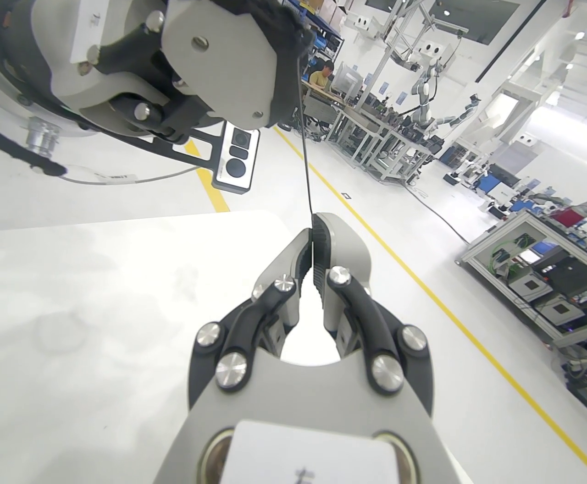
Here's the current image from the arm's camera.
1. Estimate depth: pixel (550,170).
182.0 in
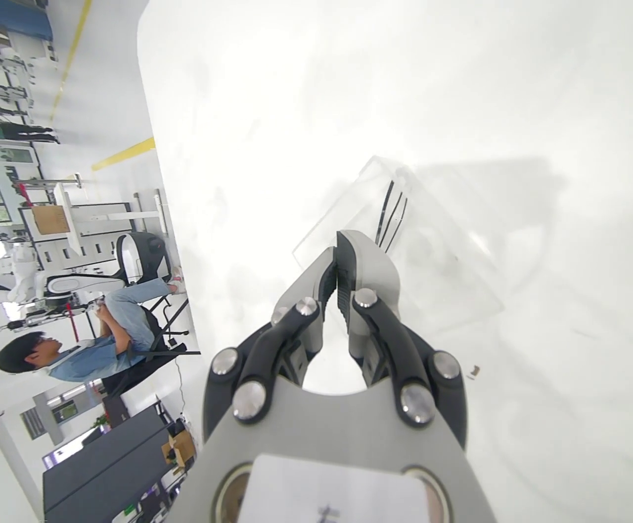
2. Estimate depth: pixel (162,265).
93.5 in
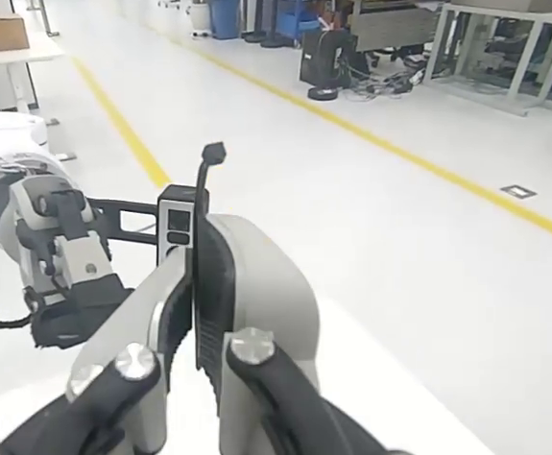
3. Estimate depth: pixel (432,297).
70.2 in
